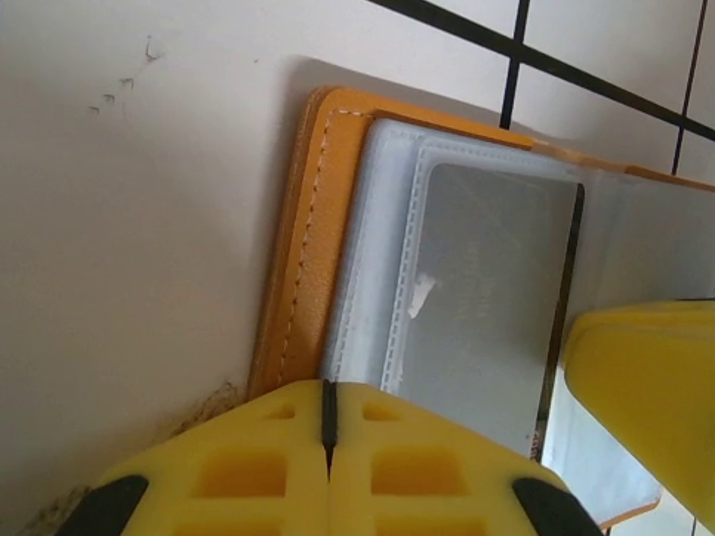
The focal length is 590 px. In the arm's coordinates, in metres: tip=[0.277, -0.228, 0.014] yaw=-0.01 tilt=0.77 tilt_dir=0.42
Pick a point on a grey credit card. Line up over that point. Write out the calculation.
Grey credit card: at (480, 280)
Spot straight below the gripper: (301, 394)
Offset right in the picture ≈ 0.034 m
Offset up in the picture ≈ 0.015 m
Picture right, in the arm's axes = (cos(yaw), sin(yaw)) = (cos(-0.01), sin(-0.01)) = (1.000, -0.010)
Picture up, in the arm's axes = (-sin(yaw), cos(yaw)) = (0.010, 1.000)
Move = offset right × picture right + offset up × picture up = 0.034 × (1.000, -0.010) + 0.015 × (0.010, 1.000) = (0.034, 0.015) m
Target = tip + move = (0.277, -0.228) + (0.034, 0.015) = (0.311, -0.213) m
Length of the move = √(0.034² + 0.015²) = 0.037 m
Lined up before the move (within 0.02 m)? 0.037 ≥ 0.02, so no
